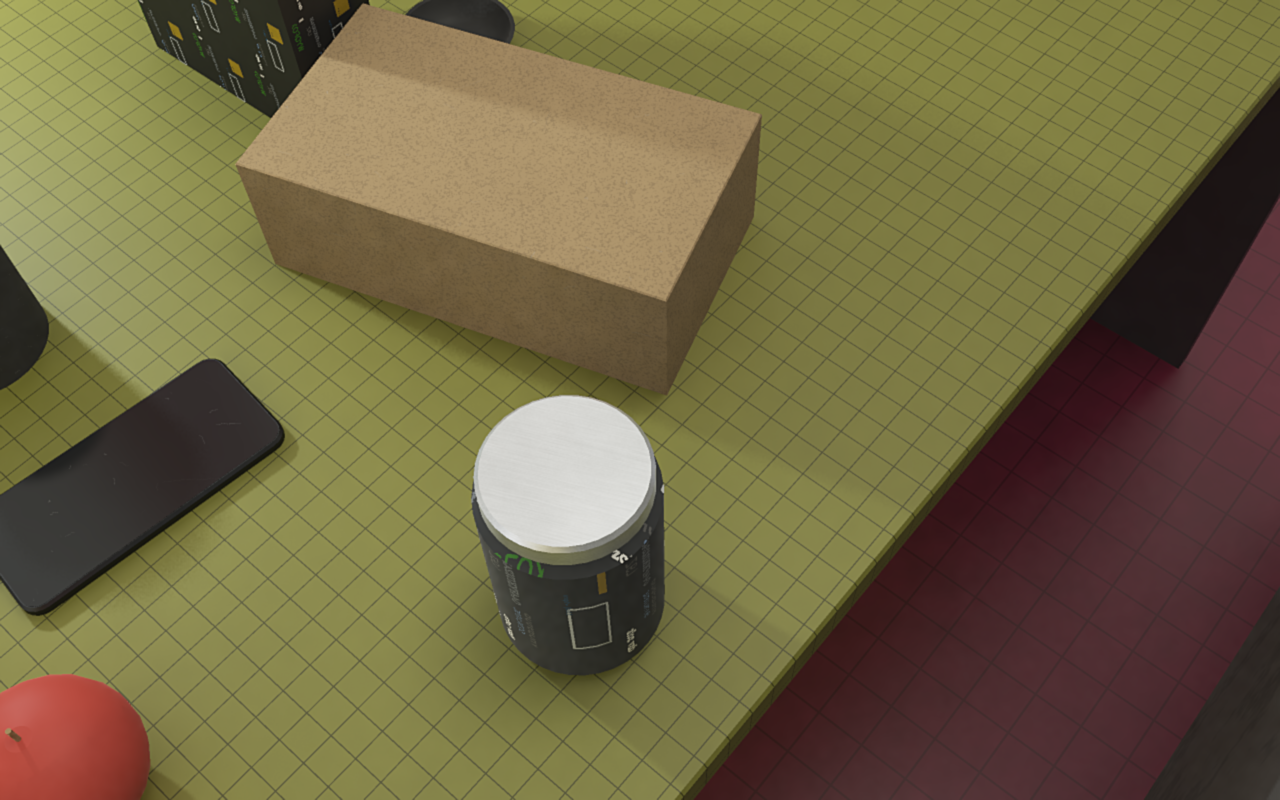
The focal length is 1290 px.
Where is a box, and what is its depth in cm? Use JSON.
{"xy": [508, 192], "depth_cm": 69.4}
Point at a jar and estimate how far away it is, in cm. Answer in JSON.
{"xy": [572, 532], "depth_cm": 52.9}
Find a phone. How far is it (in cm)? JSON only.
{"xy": [129, 483], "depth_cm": 69.1}
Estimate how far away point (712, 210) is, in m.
0.69
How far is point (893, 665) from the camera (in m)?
1.32
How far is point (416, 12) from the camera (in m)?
0.88
